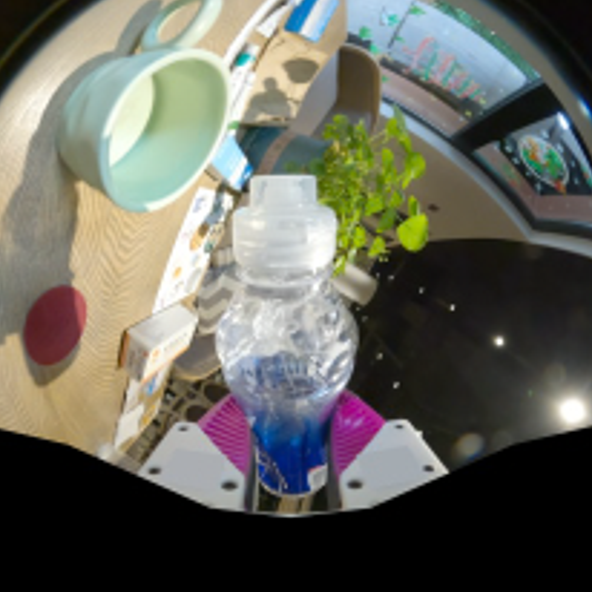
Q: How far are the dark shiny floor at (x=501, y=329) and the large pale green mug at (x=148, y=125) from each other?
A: 122.4 in.
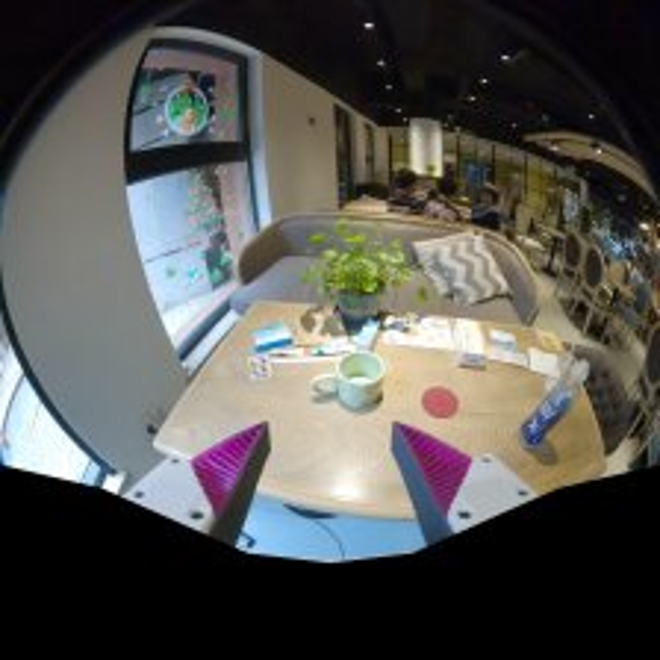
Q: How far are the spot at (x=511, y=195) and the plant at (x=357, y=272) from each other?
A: 251.6 in.
